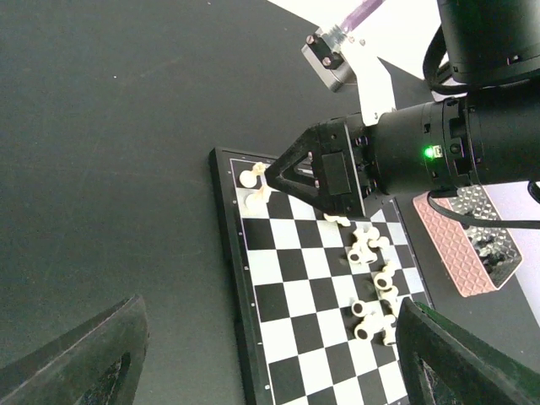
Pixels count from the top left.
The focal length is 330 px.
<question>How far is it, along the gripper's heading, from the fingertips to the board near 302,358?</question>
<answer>Roughly 13 cm ahead of the tips.</answer>
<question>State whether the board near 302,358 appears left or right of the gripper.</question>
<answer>right</answer>
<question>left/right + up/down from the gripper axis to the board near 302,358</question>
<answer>It's 2 cm right and 17 cm down in the gripper's frame.</answer>
